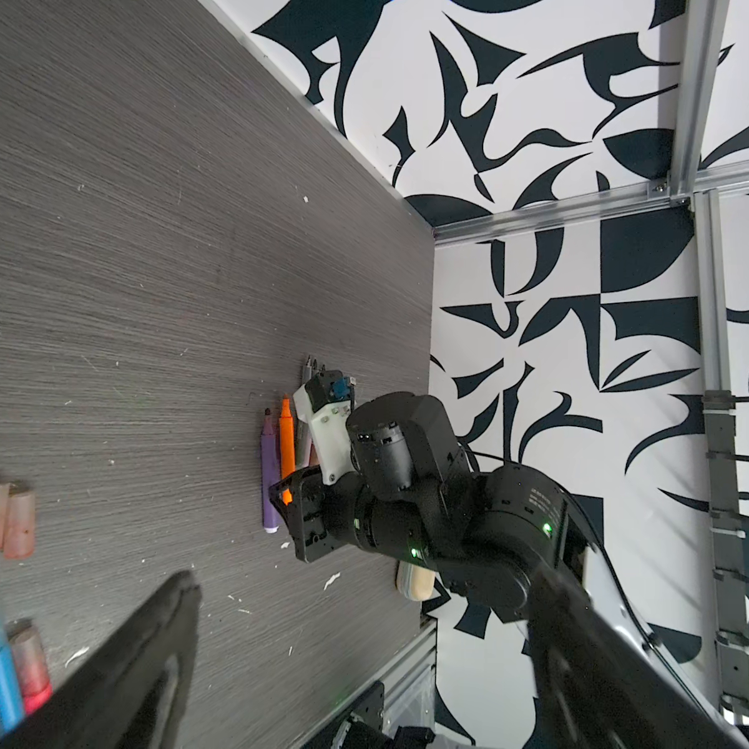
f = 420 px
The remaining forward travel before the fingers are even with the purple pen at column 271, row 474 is 29.2 cm.
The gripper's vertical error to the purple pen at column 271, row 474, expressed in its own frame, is 22.1 cm down.
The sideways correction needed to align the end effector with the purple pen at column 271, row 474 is 9.1 cm to the left.
